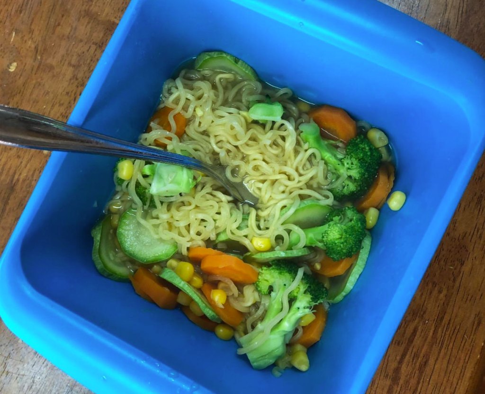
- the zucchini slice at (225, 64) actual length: 3 centimeters
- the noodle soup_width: 16 centimeters
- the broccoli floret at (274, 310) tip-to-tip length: 6 centimeters
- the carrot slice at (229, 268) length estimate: 3 centimeters
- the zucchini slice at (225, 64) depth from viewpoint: 37 centimeters
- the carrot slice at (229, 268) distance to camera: 35 centimeters
